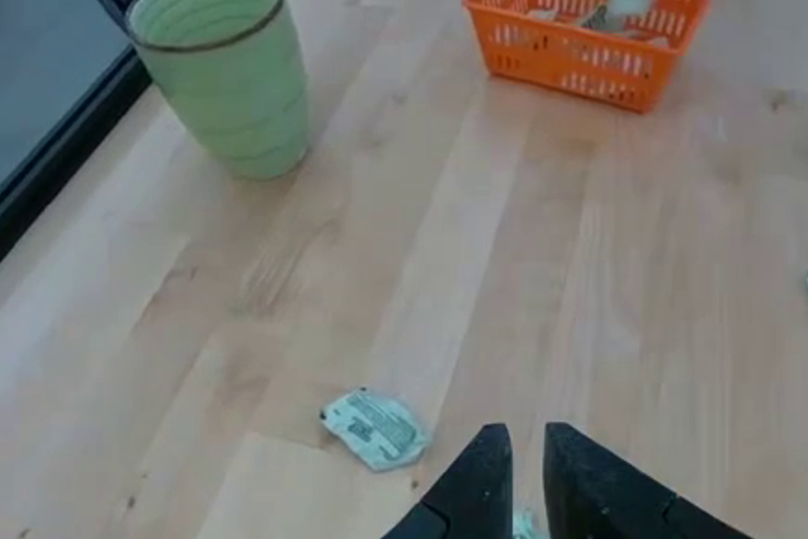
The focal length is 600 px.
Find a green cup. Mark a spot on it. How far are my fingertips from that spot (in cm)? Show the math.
Where the fingertips would meet: at (521, 442), depth ~ 11.0 cm
Green cup: at (234, 54), depth ~ 31.5 cm
Ahead = object depth - fingertip depth = 31.5 - 11.0 = 20.5 cm
Right of the fingertips ~ -13.2 cm
Down from the fingertips ~ -16.8 cm
Straight-line distance = sqrt(ahead**2 + right**2 + down**2) = sqrt(20.5**2 + (-13.2)**2 + (-16.8)**2) = 29.6 cm
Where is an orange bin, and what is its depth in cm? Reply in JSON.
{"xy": [606, 67], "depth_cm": 38.9}
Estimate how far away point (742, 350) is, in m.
0.311
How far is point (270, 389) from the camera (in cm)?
31.5
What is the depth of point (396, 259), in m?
0.356
